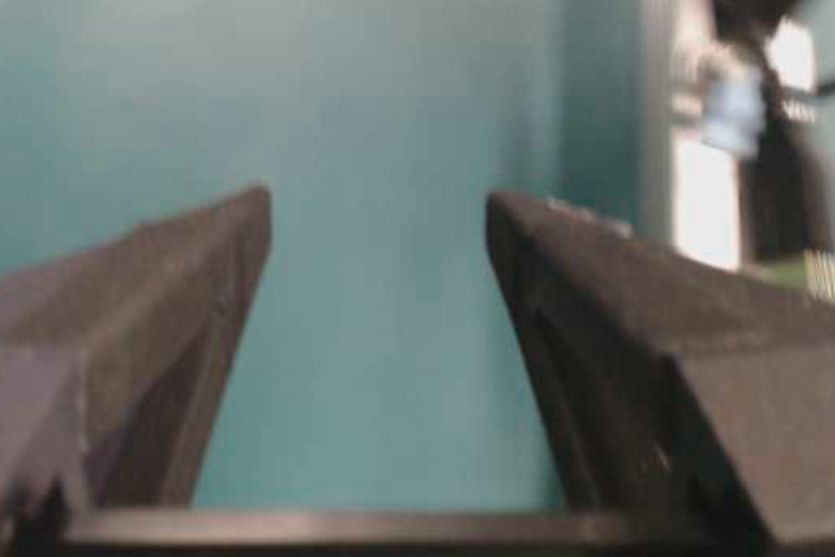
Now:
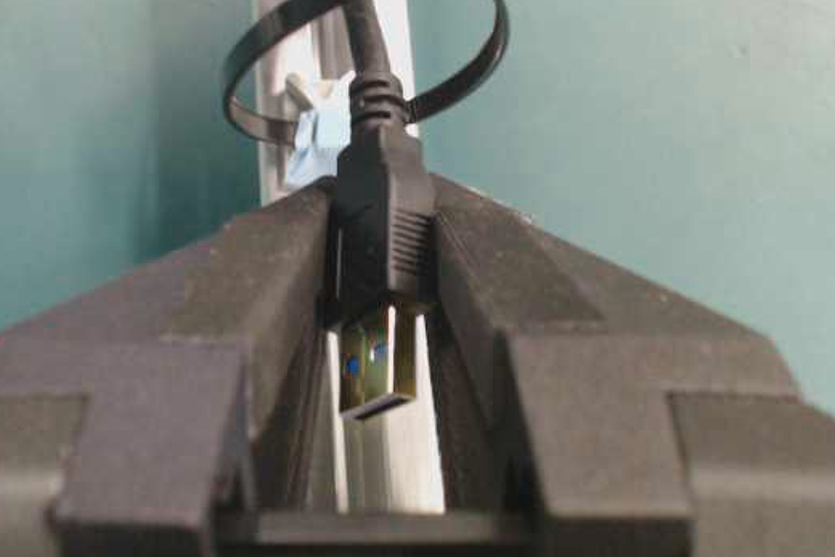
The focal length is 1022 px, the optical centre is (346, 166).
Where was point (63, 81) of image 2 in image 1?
[481, 56]
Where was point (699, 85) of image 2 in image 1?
out of view
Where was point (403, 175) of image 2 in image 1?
moved
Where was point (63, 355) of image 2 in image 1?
on the gripper
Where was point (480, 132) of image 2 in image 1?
[826, 139]
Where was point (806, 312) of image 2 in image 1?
out of view
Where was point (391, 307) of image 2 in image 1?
moved
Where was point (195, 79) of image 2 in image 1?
[588, 68]
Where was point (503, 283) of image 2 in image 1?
on the gripper
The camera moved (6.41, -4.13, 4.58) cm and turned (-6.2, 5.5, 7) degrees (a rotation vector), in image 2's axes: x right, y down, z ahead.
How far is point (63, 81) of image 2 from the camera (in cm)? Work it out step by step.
Same point in image 1: (481, 56)
Lens distortion: small
Corrected for the turn = (481, 56) rotated by (6.2, -5.5, -7) degrees = (363, -66)
Parallax in x = 363 - 63 = 300 px
Pixels from centre = 363 - 346 = 17 px
Depth = (focal length * move right - pixels from centre * move ahead) / parallax = (1022 * 6.41 - 17 * 4.58) / 300 = (6551.02 - 77.86) / 300 = 6473.16 / 300 = 21.6 cm
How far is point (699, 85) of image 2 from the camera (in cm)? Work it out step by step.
Same point in image 1: out of view, so can't triangulate
Estimated depth ≈ 22.6 cm
